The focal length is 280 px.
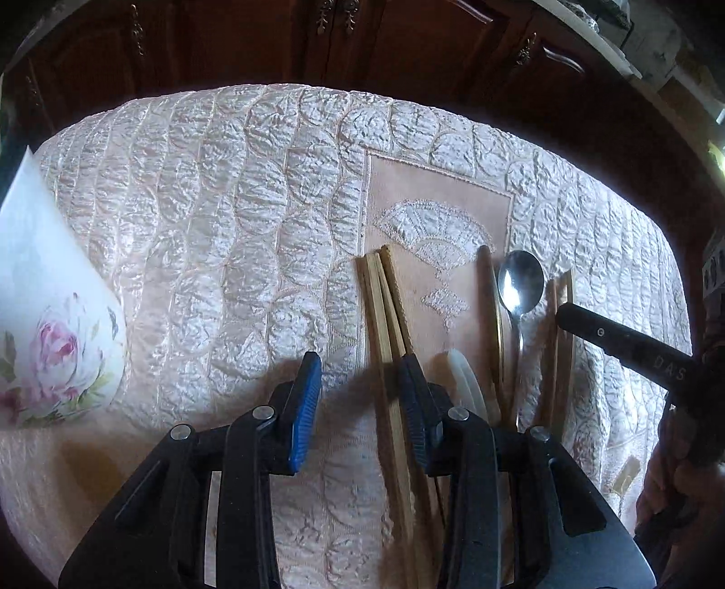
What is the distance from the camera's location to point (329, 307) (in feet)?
0.457

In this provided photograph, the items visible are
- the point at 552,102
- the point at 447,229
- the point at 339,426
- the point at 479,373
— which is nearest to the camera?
the point at 339,426

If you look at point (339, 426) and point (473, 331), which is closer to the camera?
point (339, 426)

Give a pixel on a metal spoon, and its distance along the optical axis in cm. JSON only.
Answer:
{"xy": [520, 282], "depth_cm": 16.0}

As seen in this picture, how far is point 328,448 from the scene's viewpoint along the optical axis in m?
0.113

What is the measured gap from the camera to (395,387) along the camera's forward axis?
12.7 cm

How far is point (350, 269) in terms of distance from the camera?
5.84 inches

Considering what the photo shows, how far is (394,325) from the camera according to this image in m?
0.139

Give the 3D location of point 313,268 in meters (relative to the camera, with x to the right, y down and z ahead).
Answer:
(-0.024, -0.015, 0.146)

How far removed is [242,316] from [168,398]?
0.058 metres

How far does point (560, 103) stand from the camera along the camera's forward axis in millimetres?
470

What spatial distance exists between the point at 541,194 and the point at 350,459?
21.0cm

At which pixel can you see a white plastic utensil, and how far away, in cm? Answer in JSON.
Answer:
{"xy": [466, 385], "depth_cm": 13.0}

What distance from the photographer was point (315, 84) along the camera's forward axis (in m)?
0.476

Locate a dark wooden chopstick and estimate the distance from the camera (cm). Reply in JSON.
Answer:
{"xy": [497, 332], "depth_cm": 14.8}

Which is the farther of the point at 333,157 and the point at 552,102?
the point at 552,102

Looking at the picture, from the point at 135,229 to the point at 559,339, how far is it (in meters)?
0.291

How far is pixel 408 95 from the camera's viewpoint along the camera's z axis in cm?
51.7

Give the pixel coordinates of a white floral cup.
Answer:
(54, 326)

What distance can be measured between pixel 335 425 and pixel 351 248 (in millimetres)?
92

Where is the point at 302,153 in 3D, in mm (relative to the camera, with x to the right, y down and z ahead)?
(-32, -81, 142)
